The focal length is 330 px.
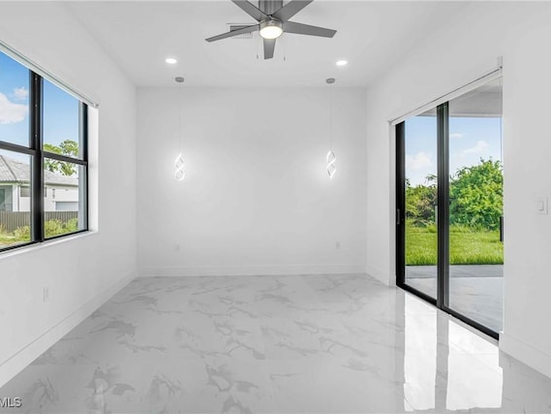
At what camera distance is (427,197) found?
395cm

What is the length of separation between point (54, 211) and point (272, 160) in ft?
10.3

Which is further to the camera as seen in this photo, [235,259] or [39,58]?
[235,259]

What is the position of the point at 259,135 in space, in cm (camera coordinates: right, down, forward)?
(-26, -113, 527)

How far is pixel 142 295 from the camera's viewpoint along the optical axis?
4125mm

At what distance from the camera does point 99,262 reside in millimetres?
3681

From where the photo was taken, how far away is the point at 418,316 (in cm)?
344

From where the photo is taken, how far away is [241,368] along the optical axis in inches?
92.8

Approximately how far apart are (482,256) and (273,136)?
3.28m

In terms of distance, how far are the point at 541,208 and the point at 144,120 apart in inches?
193

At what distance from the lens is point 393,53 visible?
4.05 metres

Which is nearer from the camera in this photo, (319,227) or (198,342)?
(198,342)

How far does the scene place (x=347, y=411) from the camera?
6.27 ft

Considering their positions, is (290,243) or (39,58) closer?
(39,58)

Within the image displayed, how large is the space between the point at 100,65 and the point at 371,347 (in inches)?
156

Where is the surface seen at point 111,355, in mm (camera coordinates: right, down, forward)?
(-1254, 1134, 2513)

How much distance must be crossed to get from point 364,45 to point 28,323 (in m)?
4.13

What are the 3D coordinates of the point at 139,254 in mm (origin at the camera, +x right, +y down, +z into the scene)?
(-2103, 734, 5099)

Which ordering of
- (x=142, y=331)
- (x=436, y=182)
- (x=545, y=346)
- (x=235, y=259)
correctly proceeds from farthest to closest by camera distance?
1. (x=235, y=259)
2. (x=436, y=182)
3. (x=142, y=331)
4. (x=545, y=346)

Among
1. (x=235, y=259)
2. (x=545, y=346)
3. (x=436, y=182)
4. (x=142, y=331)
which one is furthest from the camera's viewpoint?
(x=235, y=259)

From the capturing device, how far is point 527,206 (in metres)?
2.47

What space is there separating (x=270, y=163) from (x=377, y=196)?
170cm

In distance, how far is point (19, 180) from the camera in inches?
97.8
